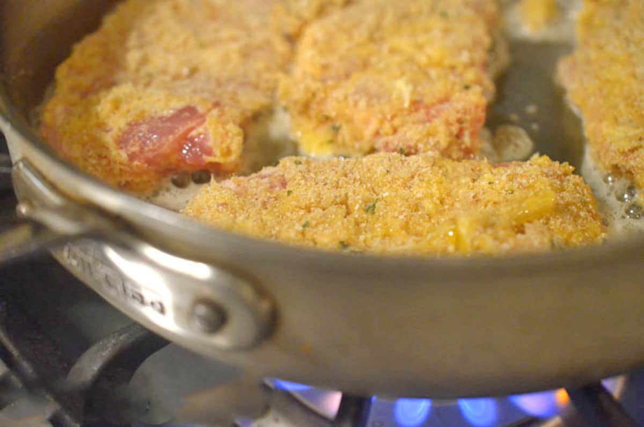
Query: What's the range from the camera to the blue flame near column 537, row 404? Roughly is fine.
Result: 11 in
